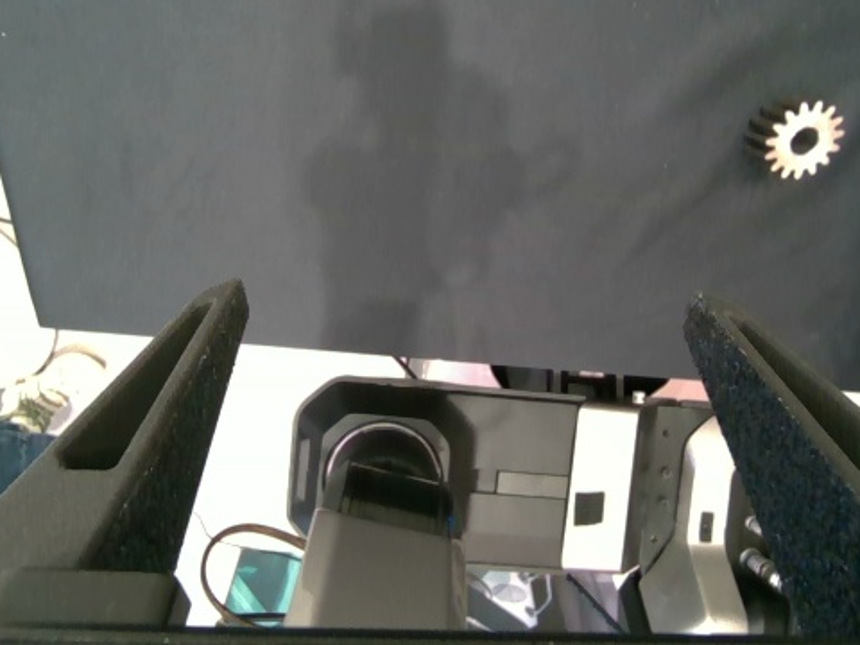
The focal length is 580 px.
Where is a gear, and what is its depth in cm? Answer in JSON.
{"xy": [794, 135], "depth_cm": 32.4}
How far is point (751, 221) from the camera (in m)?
0.364
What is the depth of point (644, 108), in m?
0.333
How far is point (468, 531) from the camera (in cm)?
47.9
